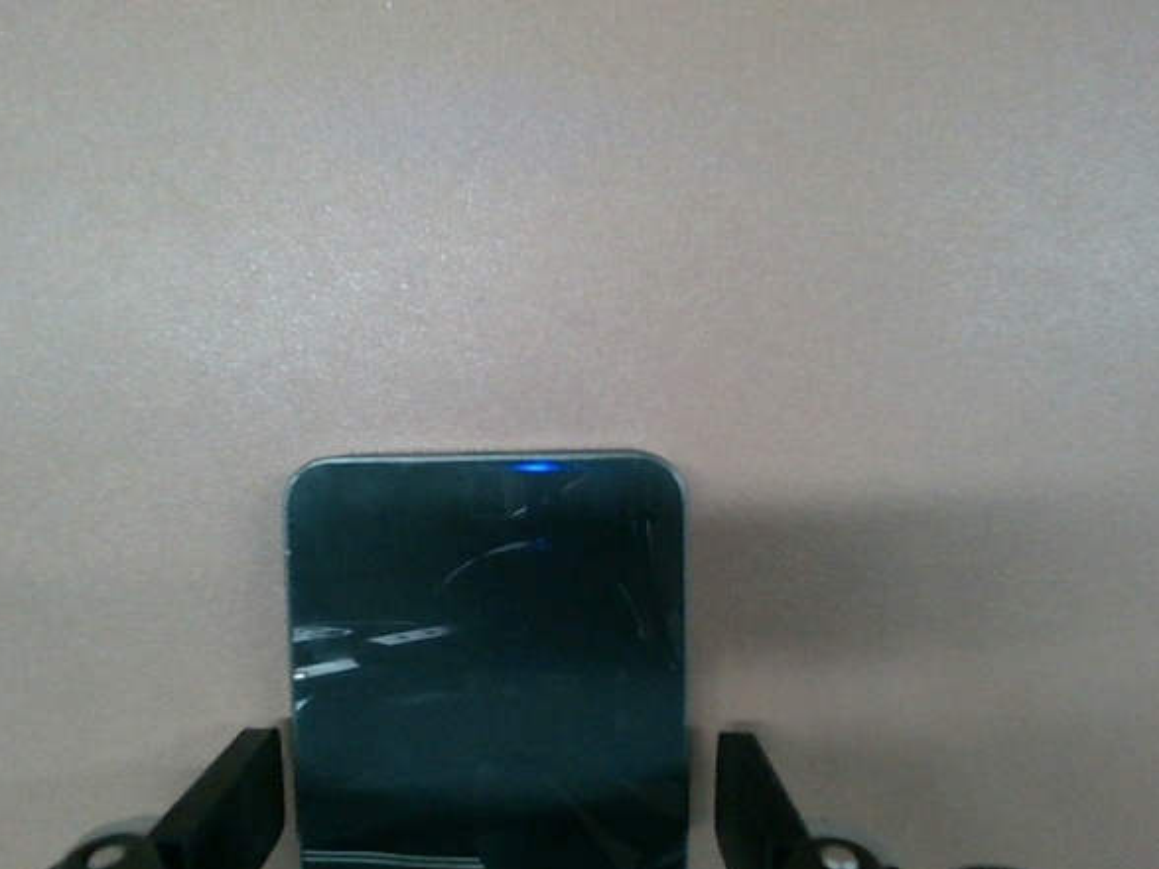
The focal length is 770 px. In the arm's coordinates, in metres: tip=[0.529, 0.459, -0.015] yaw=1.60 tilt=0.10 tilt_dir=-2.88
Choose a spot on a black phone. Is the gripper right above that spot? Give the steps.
Black phone: pixel (487, 670)
Going straight down, the gripper lands at: (506, 753)
Error right in the picture ≈ 0.000 m
Error up in the picture ≈ 0.025 m
Picture right, in the arm's axes = (cos(yaw), sin(yaw)) = (cos(1.60), sin(1.60)) = (-0.029, 1.000)
Picture up, in the arm's axes = (-sin(yaw), cos(yaw)) = (-1.000, -0.029)
Move = error right × picture right + error up × picture up = 0.000 × (-0.029, 1.000) + 0.025 × (-1.000, -0.029) = (-0.025, -0.001) m
Goal = tip + move = (0.529, 0.459) + (-0.025, -0.001) = (0.504, 0.458) m
Length of the move = √((-0.025)² + (-0.001)²) = 0.025 m
Lined up (within 0.02 m)? 0.025 ≥ 0.02, so no
